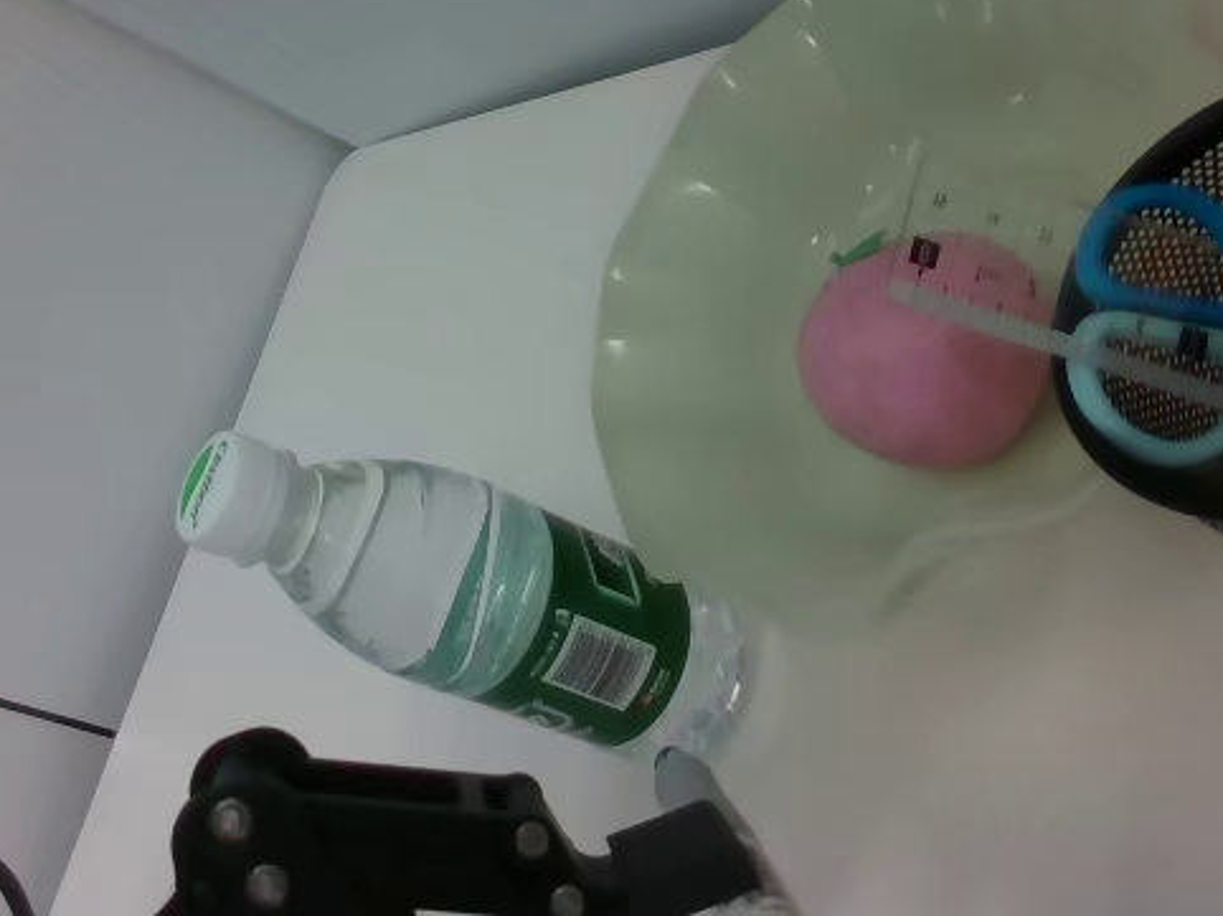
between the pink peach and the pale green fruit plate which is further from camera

the pale green fruit plate

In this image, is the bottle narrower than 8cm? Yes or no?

yes

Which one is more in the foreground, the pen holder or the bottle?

the pen holder

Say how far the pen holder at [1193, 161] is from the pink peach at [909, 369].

11.3cm

